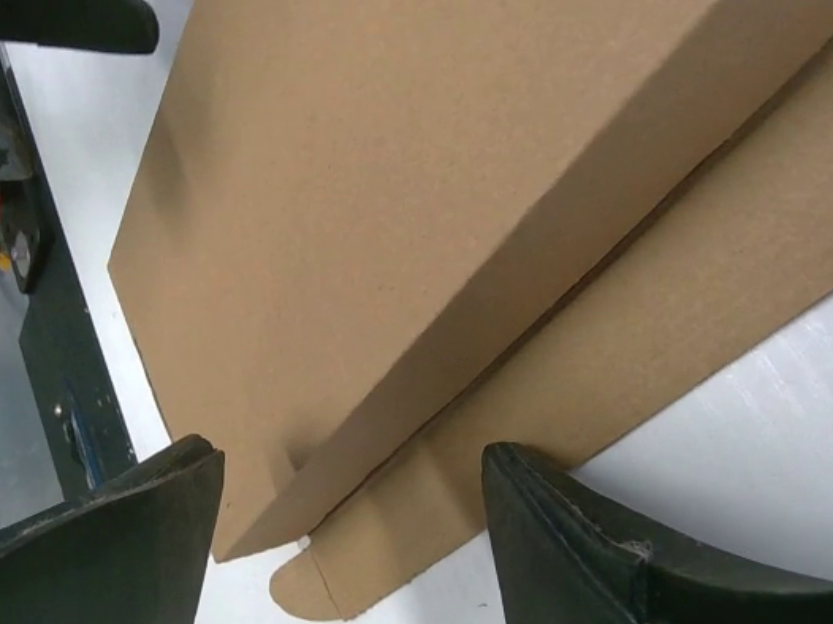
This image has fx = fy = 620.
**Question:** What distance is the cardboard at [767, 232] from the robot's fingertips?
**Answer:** About 9.5 centimeters

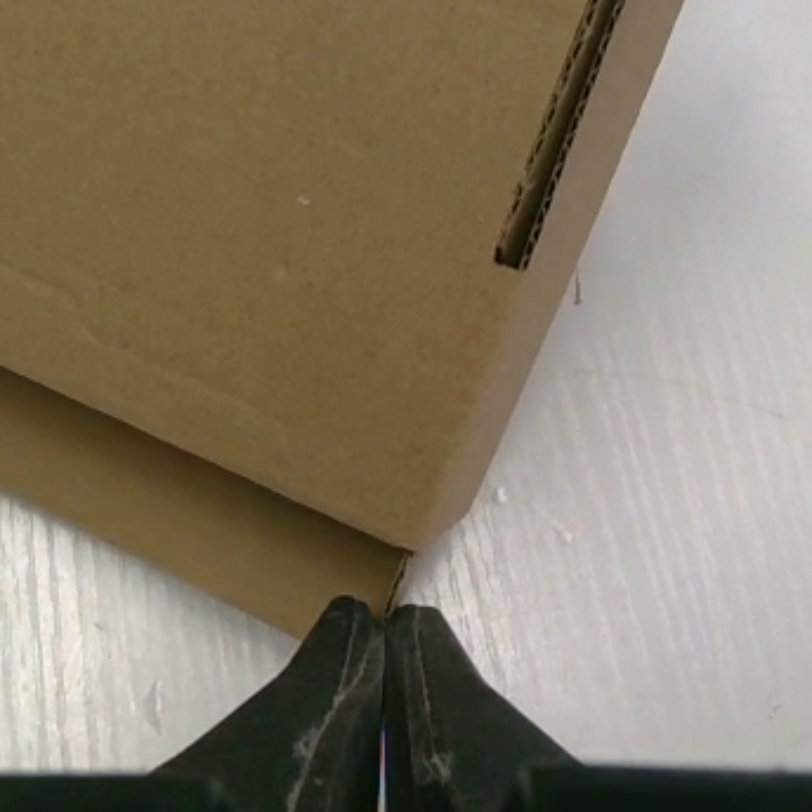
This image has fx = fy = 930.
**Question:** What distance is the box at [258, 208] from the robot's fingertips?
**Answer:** About 6.7 centimeters

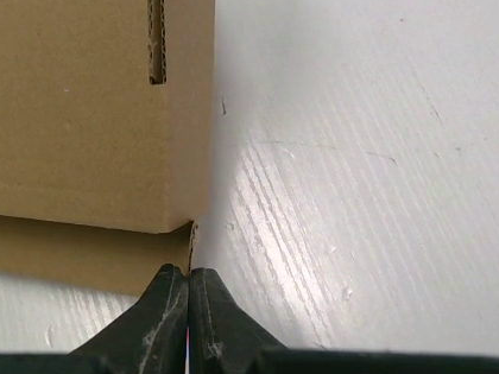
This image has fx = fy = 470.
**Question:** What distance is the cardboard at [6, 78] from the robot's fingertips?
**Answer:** About 8.6 centimeters

